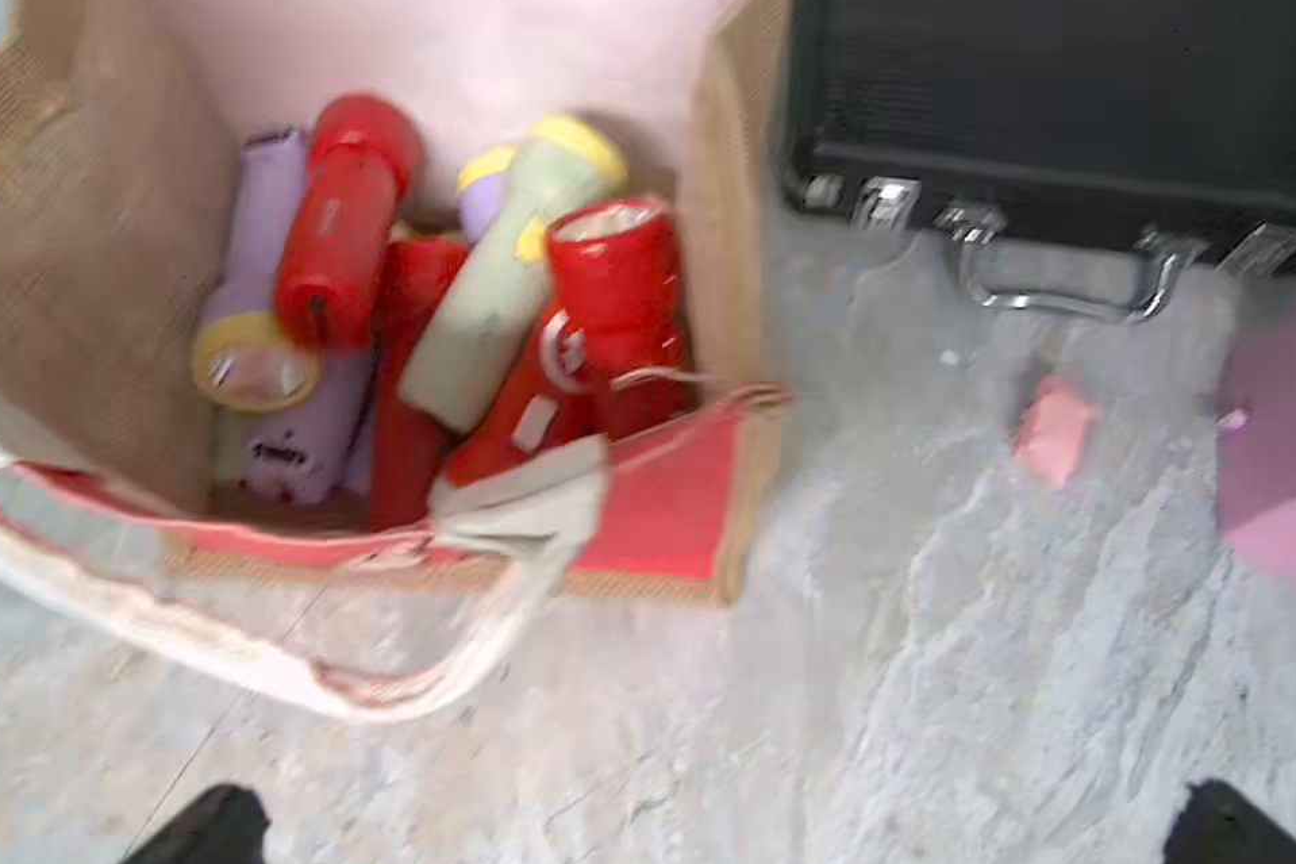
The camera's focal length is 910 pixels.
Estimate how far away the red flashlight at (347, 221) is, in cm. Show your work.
Real span ≈ 10.4 cm
Edges: (316, 347), (379, 98)
Span in the image = √((379 − 316)² + (347 − 98)²) = 257 px
Depth = focal length × real span / span in the image = 910 × 10.4 / 257 = 36.8 cm
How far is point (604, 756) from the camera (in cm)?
38.5
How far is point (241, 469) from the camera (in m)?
0.383
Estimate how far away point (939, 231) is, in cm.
49.1
